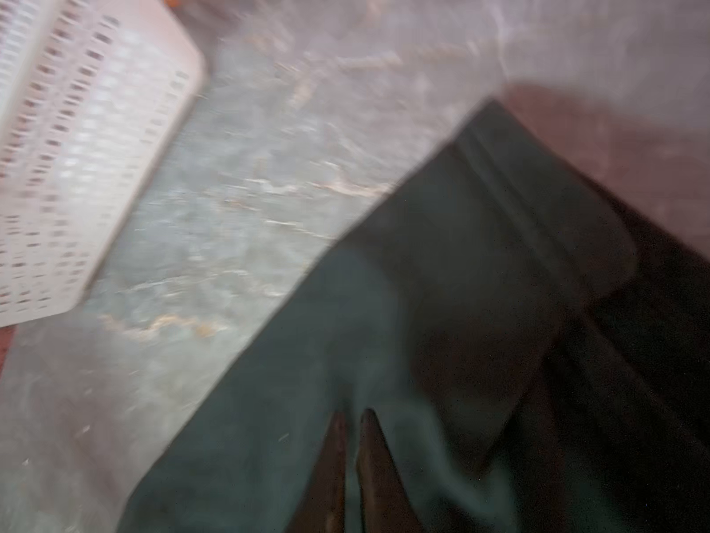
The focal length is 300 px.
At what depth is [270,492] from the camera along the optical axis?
0.148m

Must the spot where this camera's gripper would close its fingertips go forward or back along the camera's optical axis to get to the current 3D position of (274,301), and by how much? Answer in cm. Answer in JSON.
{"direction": "forward", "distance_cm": 8.9}

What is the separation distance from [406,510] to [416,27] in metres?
0.199

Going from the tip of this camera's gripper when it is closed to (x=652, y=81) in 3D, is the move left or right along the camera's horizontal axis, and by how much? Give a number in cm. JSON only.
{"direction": "right", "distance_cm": 11.5}

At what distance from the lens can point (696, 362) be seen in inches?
3.52

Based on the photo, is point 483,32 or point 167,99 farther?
point 167,99

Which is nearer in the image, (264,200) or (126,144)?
(264,200)

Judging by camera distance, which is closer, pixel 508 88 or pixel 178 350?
pixel 508 88

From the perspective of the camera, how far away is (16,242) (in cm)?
22.0

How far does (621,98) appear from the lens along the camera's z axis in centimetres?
11.7

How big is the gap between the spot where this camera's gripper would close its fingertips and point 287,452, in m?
0.068

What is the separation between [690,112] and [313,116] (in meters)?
0.172

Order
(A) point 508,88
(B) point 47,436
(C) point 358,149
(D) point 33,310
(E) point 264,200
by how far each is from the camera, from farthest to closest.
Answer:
(B) point 47,436 > (D) point 33,310 > (E) point 264,200 > (C) point 358,149 > (A) point 508,88

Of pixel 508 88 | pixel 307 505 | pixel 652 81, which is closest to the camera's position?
pixel 307 505

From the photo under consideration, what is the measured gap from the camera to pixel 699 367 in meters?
0.089

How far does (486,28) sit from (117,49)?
229 millimetres

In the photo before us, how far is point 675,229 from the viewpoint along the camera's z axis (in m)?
0.105

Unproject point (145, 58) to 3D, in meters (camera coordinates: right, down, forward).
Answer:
(-0.152, -0.141, 0.208)

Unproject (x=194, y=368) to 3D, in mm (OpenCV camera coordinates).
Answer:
(-114, 68, 211)

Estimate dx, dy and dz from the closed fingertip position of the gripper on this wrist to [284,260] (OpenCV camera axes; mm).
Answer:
(-40, -52, 90)

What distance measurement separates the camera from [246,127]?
0.221 meters

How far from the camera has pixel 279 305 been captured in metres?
0.177

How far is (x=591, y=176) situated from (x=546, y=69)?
4.9 centimetres

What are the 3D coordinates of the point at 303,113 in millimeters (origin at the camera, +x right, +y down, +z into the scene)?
(-34, -95, 195)

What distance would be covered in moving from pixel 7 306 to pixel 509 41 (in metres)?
0.407

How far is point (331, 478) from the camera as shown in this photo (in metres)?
0.067

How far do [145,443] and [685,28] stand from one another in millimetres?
367
